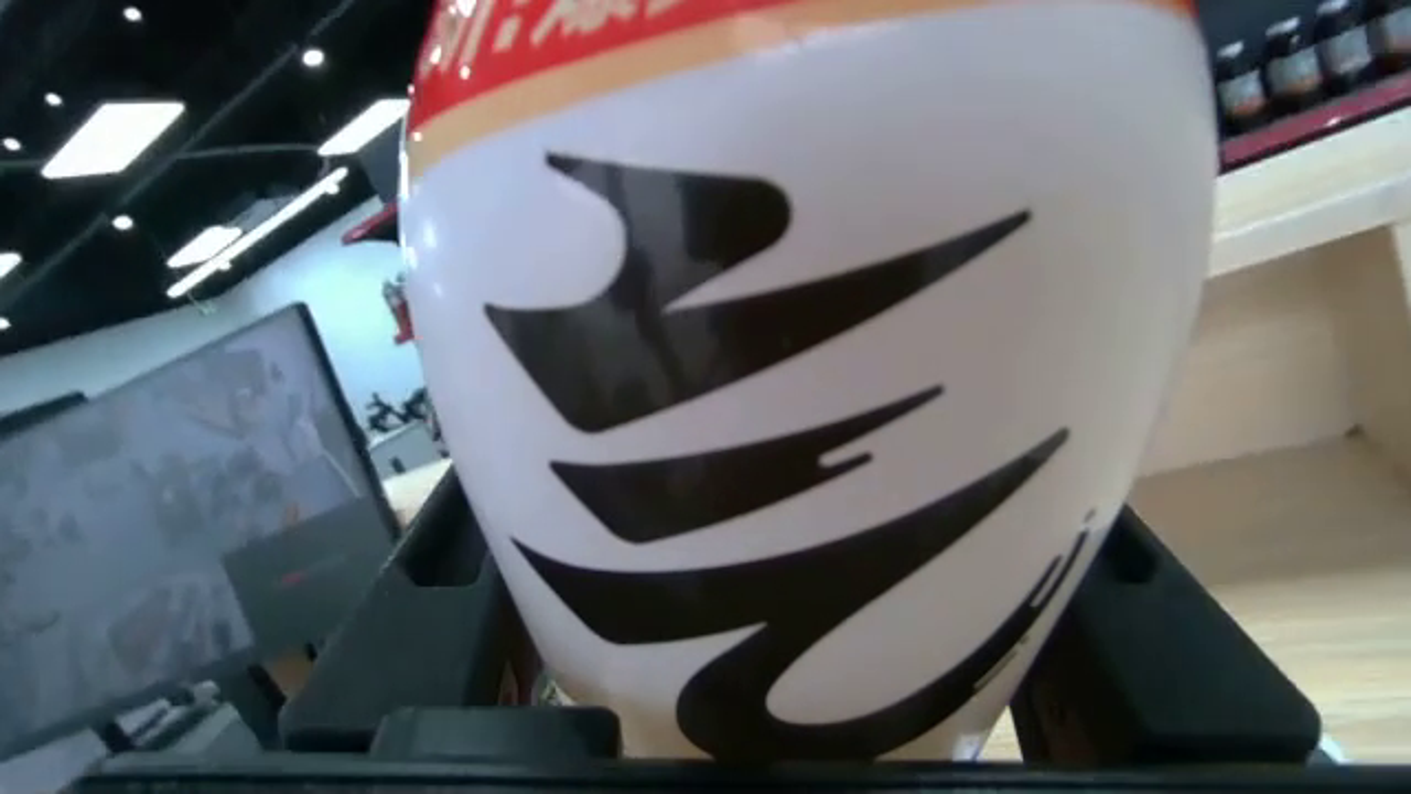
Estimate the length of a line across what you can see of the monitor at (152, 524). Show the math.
Actual size ≈ 27.5 cm
Endpoints: (102, 396), (212, 675)
Apparent size = √((212 − 102)² + (675 − 396)²) = 300 px
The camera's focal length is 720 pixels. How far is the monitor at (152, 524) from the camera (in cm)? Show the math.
Depth = focal length × actual size / apparent size = 720 × 27.5 / 300 = 66.0 cm
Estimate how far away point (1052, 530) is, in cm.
6.2
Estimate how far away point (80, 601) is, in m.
0.661
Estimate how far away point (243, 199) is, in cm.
366.3
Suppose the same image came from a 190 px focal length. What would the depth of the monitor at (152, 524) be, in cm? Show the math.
Depth = focal length × actual size / apparent size = 190 × 27.5 / 300 = 17.4 cm
